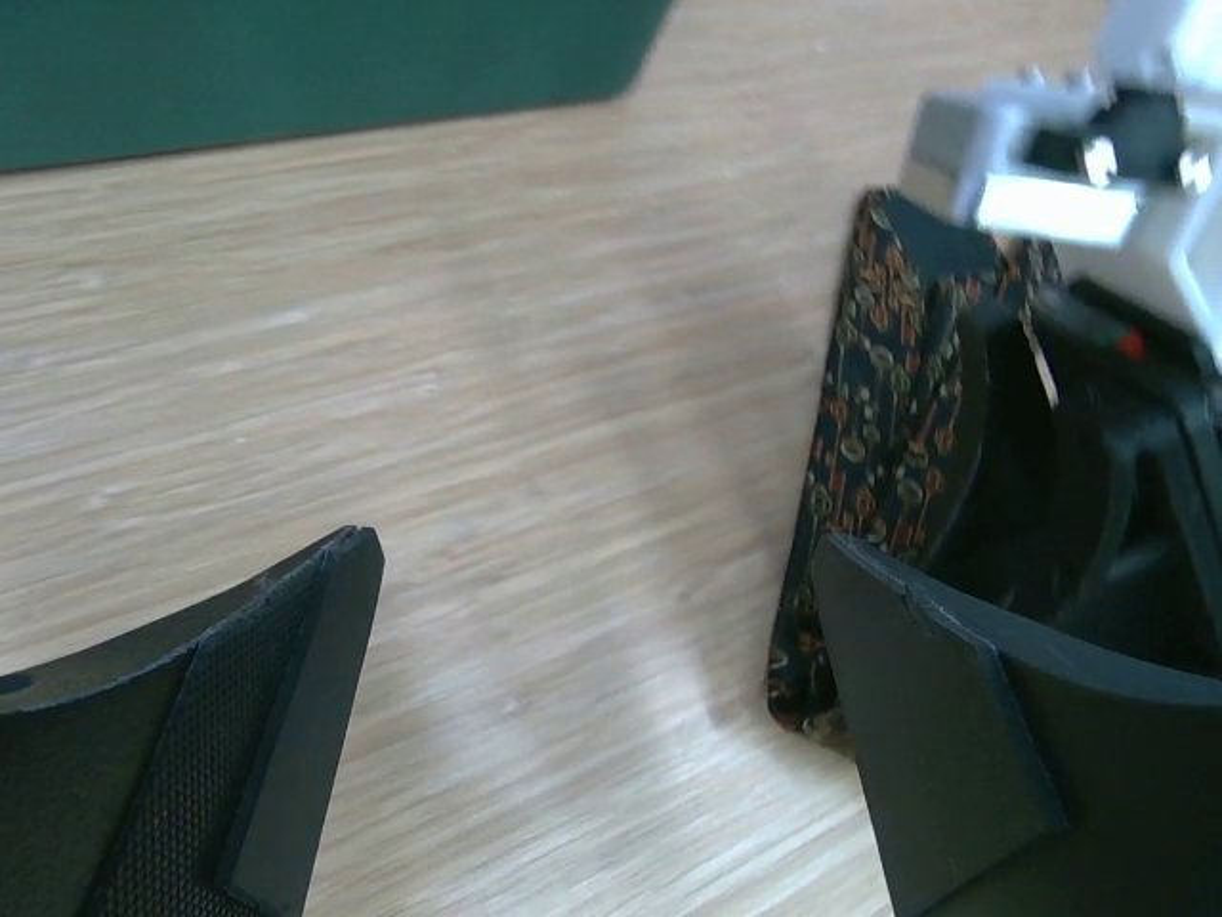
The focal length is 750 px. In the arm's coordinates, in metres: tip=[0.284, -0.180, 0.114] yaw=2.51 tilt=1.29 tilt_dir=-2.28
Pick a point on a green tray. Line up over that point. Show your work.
Green tray: pixel (104, 77)
Spot straight below the gripper: (520, 637)
Offset right in the picture ≈ -0.138 m
Offset up in the picture ≈ 0.150 m
Picture right, in the arm's axes = (cos(yaw), sin(yaw)) = (cos(2.51), sin(2.51)) = (-0.807, 0.590)
Picture up, in the arm's axes = (-sin(yaw), cos(yaw)) = (-0.590, -0.807)
Move = offset right * picture right + offset up * picture up = -0.138 * (-0.807, 0.590) + 0.150 * (-0.590, -0.807) = (0.023, -0.202) m
Goal = tip + move = (0.284, -0.180) + (0.023, -0.202) = (0.307, -0.382) m
Distance to move = sqrt(0.023^2 + (-0.202)^2) = 0.203 m
Already lined up (within 0.02 m)? 0.203 >= 0.02, so no
